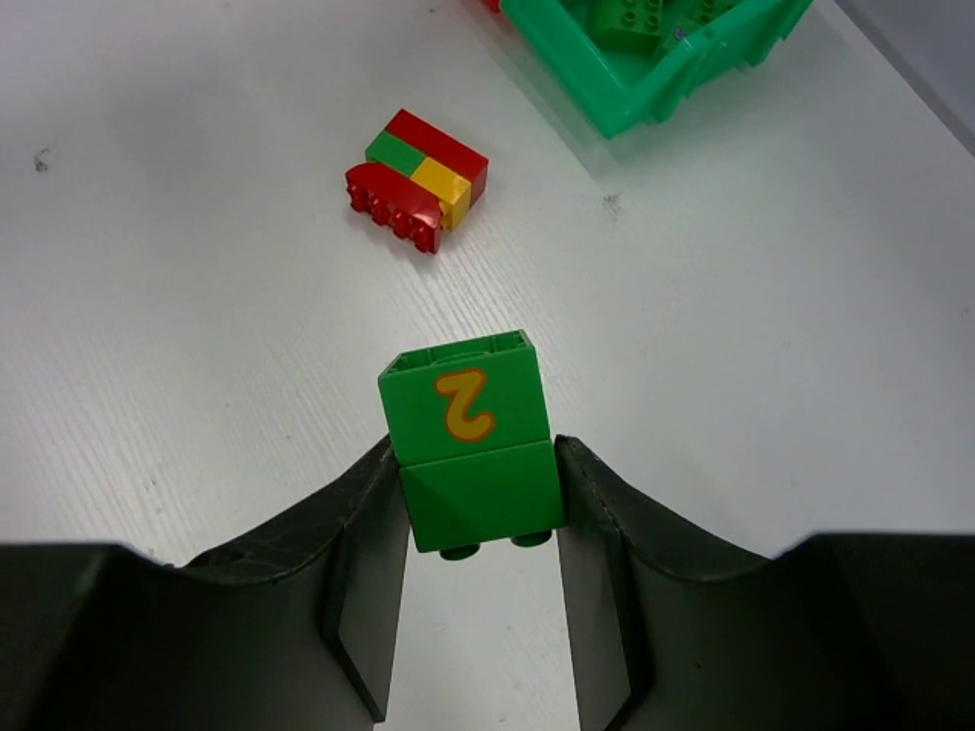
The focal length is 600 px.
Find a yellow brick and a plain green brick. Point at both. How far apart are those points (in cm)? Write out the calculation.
Yellow brick: pixel (431, 175), depth ≈ 34.7 cm
Plain green brick: pixel (387, 151), depth ≈ 35.0 cm
Difference in the image plane ≈ 3.0 cm
Depth difference = 35.0 − 34.7 = 0.3 cm
Distance = √(difference in the image plane² + depth difference²) = √(3.0² + 0.3²) = 3.0 cm
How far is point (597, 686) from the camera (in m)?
0.09
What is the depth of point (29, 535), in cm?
30.5
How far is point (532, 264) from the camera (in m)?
0.37
